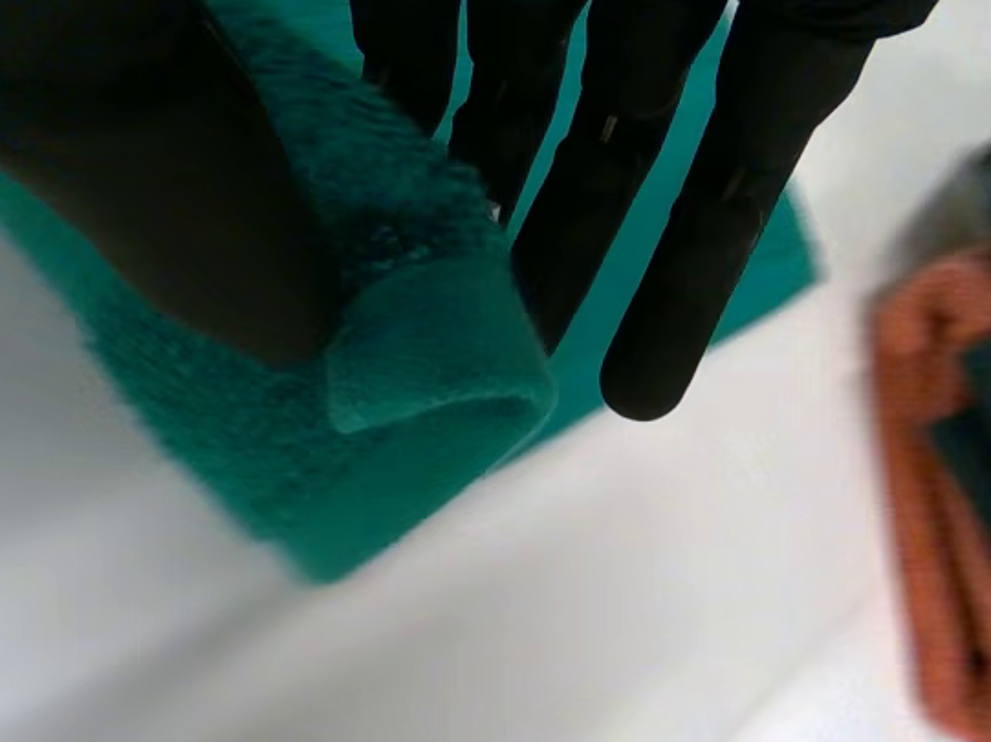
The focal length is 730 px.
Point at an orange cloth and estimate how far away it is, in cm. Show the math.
Pixel: (958, 301)
Edge pixels: (943, 259), (943, 728)
Size in pixels = 728 - 259 = 469 px
Actual size ≈ 19.0 cm
Depth = focal length × actual size / size in pixels = 730 × 19.0 / 469 = 29.6 cm
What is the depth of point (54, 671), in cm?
15.5
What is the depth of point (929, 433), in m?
0.28
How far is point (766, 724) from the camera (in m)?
0.26
